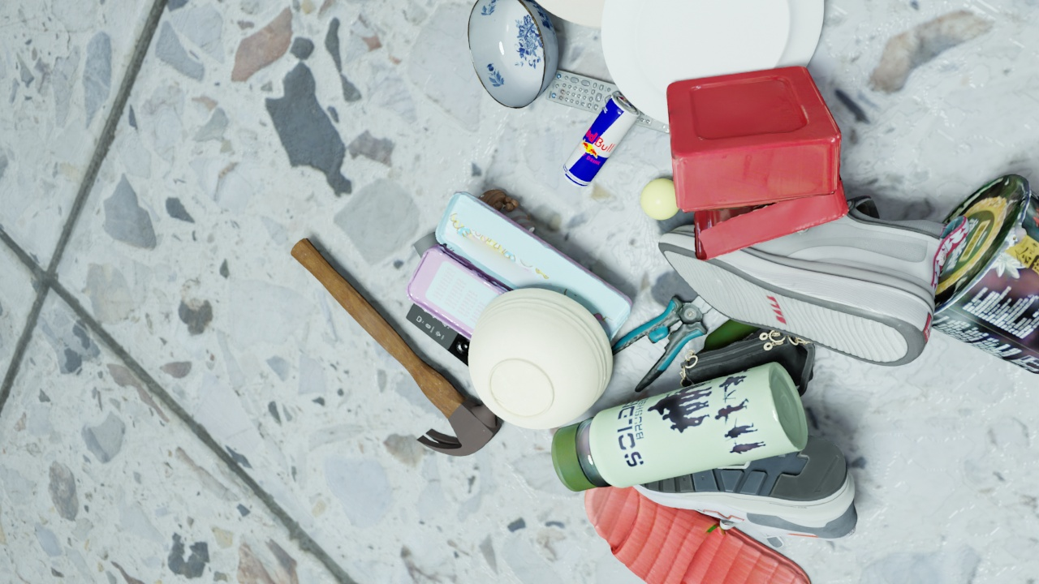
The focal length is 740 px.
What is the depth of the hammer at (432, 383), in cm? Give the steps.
Edge pixels: (291, 252), (489, 440)
Actual size across the view ≈ 31.6 cm
Size in the image = √((489 − 291)² + (440 − 252)²) = 273 px
Distance from the camera = focal length × actual size ÷ size in the image = 740 × 31.6 ÷ 273 = 85.7 cm
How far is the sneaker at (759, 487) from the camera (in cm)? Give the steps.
Edge pixels: (647, 498), (837, 446)
Actual size across the view ≈ 18.8 cm
Size in the image = √((837 − 647)² + (498 − 446)²) = 197 px
Distance from the camera = focal length × actual size ÷ size in the image = 740 × 18.8 ÷ 197 = 70.6 cm
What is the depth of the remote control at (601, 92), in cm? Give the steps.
Edge pixels: (546, 92), (667, 125)
Actual size across the view ≈ 12.5 cm
Size in the image = √((667 − 546)² + (125 − 92)²) = 125 px
Distance from the camera = focal length × actual size ÷ size in the image = 740 × 12.5 ÷ 125 = 74.0 cm
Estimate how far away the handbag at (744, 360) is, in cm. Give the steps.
Edge pixels: (683, 362), (813, 372)
Actual size across the view ≈ 12.1 cm
Size in the image = √((813 − 683)² + (372 − 362)²) = 130 px
Distance from the camera = focal length × actual size ÷ size in the image = 740 × 12.1 ÷ 130 = 68.9 cm
